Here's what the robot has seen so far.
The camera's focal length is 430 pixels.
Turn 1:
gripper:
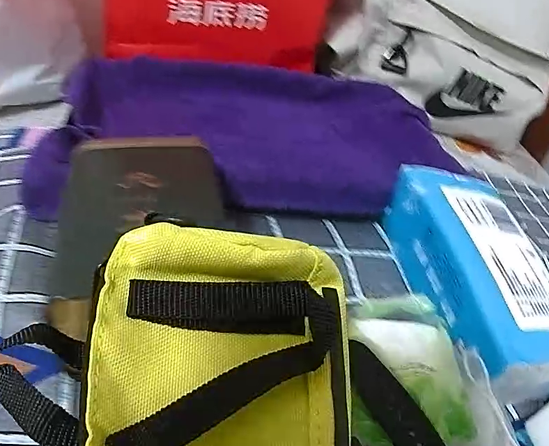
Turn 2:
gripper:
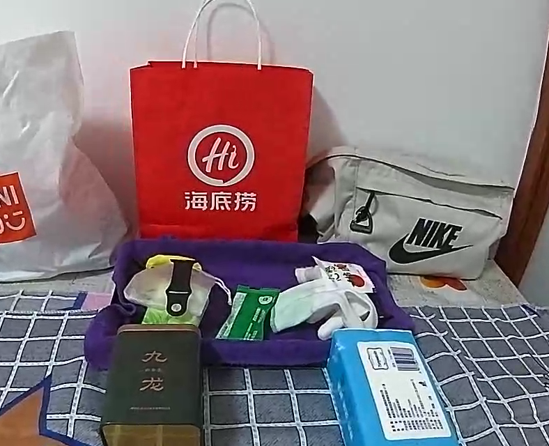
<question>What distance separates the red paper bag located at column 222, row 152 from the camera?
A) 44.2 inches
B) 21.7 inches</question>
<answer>B</answer>
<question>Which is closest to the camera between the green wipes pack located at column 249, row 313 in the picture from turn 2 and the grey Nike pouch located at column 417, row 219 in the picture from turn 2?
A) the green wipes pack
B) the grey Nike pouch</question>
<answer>A</answer>
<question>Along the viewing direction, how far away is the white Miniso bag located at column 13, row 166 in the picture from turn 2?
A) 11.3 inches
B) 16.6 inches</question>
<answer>B</answer>
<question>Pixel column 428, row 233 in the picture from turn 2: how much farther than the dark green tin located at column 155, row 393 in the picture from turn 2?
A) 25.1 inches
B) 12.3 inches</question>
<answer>B</answer>
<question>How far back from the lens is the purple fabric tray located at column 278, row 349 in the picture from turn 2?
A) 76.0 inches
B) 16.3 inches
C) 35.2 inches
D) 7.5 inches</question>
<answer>B</answer>
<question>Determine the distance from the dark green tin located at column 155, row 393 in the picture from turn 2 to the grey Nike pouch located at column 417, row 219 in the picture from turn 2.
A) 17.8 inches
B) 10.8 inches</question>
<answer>A</answer>
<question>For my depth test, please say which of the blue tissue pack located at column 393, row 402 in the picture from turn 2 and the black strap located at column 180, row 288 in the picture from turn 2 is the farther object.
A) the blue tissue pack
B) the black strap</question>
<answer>B</answer>
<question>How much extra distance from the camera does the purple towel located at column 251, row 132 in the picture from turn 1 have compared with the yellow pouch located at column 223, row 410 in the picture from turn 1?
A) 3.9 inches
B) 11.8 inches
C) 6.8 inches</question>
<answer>B</answer>
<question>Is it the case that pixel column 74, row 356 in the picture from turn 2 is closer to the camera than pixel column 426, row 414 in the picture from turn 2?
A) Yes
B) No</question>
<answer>B</answer>
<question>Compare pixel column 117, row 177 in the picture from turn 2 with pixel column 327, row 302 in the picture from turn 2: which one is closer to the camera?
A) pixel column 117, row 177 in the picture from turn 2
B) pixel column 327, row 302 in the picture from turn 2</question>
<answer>B</answer>
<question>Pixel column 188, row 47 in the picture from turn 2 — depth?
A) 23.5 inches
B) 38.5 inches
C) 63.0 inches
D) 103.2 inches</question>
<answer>A</answer>
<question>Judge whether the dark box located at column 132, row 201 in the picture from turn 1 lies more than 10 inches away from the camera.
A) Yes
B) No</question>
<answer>B</answer>
